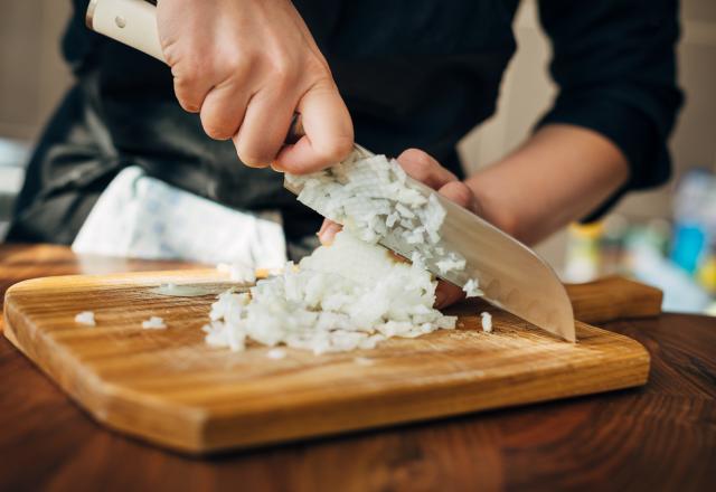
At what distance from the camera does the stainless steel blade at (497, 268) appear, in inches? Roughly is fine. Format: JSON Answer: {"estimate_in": 25}
